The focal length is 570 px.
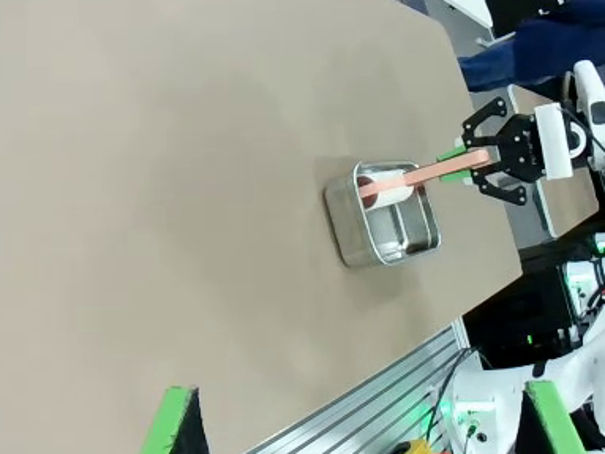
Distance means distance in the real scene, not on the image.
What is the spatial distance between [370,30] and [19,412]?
2.591 ft

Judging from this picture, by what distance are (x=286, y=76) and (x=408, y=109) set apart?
315 mm

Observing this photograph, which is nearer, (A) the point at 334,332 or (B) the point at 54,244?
(B) the point at 54,244

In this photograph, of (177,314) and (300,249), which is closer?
(177,314)

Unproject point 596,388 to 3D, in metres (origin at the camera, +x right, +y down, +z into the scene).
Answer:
(0.516, 0.286, 0.896)

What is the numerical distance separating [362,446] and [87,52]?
2.237 feet

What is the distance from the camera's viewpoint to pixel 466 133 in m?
0.651

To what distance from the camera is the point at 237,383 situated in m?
0.510

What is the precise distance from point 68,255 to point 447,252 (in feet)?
2.116

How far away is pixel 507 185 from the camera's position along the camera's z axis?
66.0 centimetres

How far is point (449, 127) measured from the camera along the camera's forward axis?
42.27 inches

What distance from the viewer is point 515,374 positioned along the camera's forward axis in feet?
3.386

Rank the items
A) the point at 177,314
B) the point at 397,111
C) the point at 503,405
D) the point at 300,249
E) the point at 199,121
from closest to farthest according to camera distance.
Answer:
the point at 177,314, the point at 199,121, the point at 300,249, the point at 397,111, the point at 503,405

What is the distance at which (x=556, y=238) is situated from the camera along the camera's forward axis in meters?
1.953

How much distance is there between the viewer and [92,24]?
48.5 centimetres

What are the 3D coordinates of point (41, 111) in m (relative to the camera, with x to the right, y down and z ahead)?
(-0.211, -0.093, 0.426)

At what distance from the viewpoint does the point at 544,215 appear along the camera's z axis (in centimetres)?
195.0
